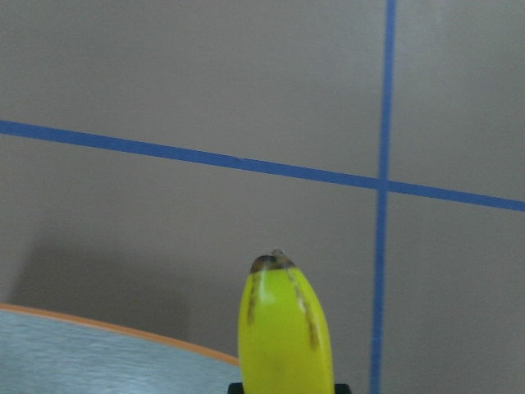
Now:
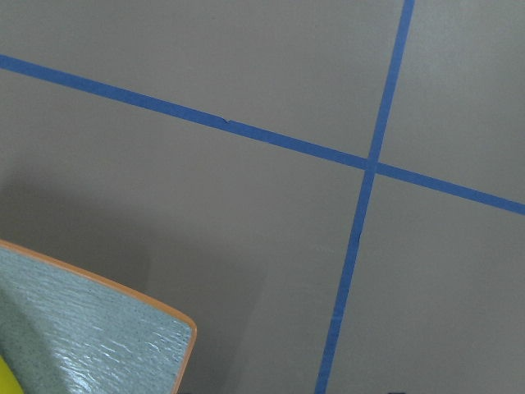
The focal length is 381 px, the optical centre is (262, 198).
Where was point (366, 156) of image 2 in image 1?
[376, 176]
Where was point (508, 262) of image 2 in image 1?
[523, 255]
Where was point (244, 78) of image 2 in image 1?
[253, 119]
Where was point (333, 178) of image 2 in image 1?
[349, 201]
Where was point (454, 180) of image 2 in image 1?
[460, 186]
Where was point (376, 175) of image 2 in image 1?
[388, 193]
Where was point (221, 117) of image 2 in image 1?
[236, 159]
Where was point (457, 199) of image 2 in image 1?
[466, 204]
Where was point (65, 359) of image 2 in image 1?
out of view
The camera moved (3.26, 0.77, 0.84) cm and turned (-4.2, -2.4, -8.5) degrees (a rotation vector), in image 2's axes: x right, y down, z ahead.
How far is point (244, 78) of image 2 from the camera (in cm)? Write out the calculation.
Match in image 1: (253, 119)
Lens distortion: small
Without the rotation = (253, 119) rotated by (4.2, 2.4, 8.5) degrees = (283, 90)
Shift in x = 283 - 244 = 39 px
Pixels from centre = 283 - 262 = 21 px
Depth = (focal length * move right - pixels from centre * move ahead) / shift = (381 * 3.26 - 21 * 0.84) / 39 = (1242.06 - 17.64) / 39 = 1224.42 / 39 = 31.4 cm
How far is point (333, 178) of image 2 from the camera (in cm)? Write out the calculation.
Match in image 1: (349, 201)
Lens distortion: small
Without the rotation = (349, 201) rotated by (4.2, 2.4, 8.5) degrees = (367, 187)
Shift in x = 367 - 333 = 34 px
Pixels from centre = 367 - 262 = 105 px
Depth = (focal length * move right - pixels from centre * move ahead) / shift = (381 * 3.26 - 105 * 0.84) / 34 = (1242.06 - 88.2) / 34 = 1153.86 / 34 = 33.9 cm
